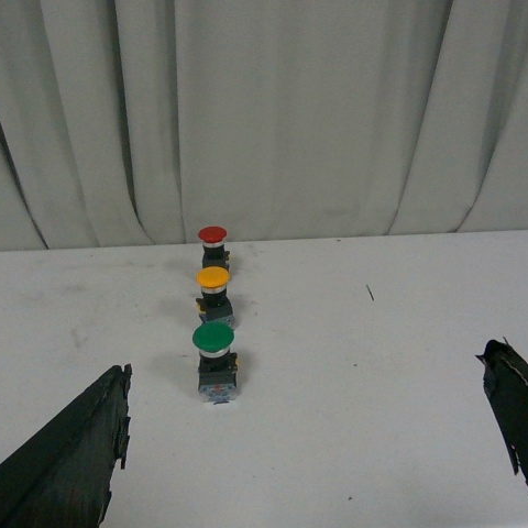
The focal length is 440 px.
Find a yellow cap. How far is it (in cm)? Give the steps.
Location: (212, 277)
Edges: (197, 277), (229, 277)
Apparent size = 229 - 197 = 32 px
Physical size ≈ 3.6 cm
Depth = focal length · physical size / apparent size = 440 · 3.6 / 32 = 49.5 cm
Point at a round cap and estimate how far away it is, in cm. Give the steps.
Location: (212, 336)
Edges: (193, 336), (233, 336)
Apparent size = 233 - 193 = 40 px
Physical size ≈ 3.7 cm
Depth = focal length · physical size / apparent size = 440 · 3.7 / 40 = 40.7 cm
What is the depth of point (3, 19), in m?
0.511
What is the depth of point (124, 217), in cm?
67.3
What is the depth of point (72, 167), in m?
0.628
